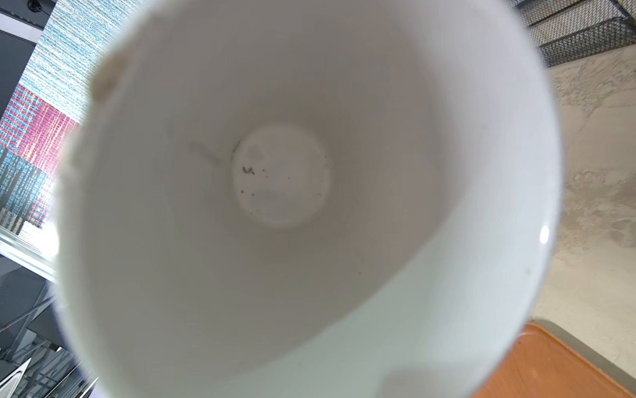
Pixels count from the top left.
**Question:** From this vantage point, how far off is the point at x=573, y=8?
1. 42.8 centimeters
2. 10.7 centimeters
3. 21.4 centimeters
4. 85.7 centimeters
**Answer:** 1.

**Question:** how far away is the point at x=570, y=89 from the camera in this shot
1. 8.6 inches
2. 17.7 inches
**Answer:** 2.

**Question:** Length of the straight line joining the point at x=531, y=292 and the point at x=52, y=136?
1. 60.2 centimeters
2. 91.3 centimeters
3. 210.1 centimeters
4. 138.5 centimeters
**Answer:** 2.

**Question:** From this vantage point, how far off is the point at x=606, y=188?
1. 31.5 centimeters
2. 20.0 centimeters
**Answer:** 1.

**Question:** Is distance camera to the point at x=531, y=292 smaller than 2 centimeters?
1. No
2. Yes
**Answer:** 1.

